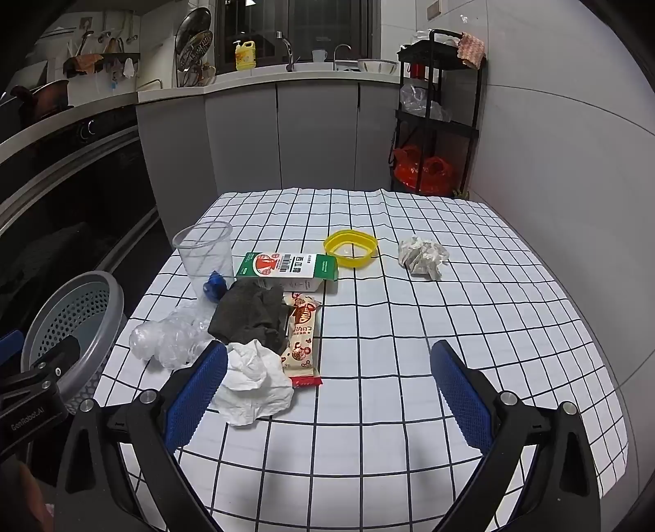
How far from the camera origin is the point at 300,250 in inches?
15.10

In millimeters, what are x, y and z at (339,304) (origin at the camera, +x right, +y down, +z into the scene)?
(12, 30, 299)

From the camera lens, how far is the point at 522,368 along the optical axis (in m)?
0.213

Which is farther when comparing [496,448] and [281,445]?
[281,445]

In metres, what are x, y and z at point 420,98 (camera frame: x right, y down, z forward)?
(0.329, -0.650, 0.687)

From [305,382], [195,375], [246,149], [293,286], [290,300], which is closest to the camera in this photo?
[195,375]

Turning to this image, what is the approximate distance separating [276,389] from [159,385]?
13.9 cm

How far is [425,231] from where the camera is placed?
1.421ft

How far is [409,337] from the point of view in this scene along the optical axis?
0.850 feet

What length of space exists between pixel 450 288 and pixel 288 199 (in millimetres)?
380

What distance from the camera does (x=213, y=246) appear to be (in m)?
0.236

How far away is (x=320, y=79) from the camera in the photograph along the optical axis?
82.1cm

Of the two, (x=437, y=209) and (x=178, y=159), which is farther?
(x=178, y=159)

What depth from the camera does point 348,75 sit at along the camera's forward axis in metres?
0.798

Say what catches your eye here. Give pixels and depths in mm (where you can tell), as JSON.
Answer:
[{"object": "table", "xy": [409, 327], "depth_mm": 269}, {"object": "yellow plastic ring", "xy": [351, 248]}, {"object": "black shelf cart", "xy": [454, 126], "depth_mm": 634}, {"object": "crumpled white tissue", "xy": [256, 385], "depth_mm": 178}, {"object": "crumpled paper ball", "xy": [424, 256], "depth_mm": 323}, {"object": "beige snack wrapper", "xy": [302, 340], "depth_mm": 214}]

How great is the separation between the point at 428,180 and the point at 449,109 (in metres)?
0.397

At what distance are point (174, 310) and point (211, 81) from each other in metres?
1.713

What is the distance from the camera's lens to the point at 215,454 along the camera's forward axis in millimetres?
160
